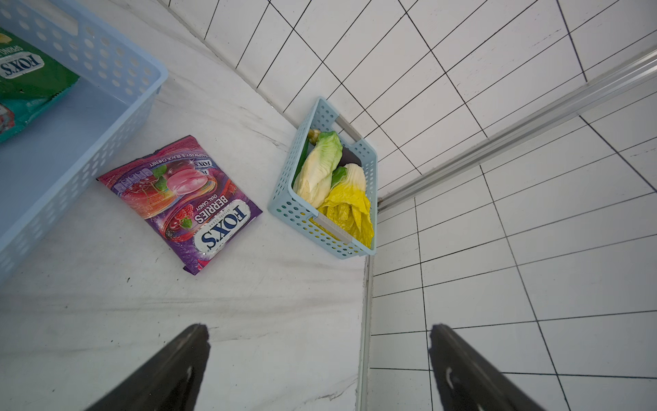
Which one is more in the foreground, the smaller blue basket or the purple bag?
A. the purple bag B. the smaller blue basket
A. the purple bag
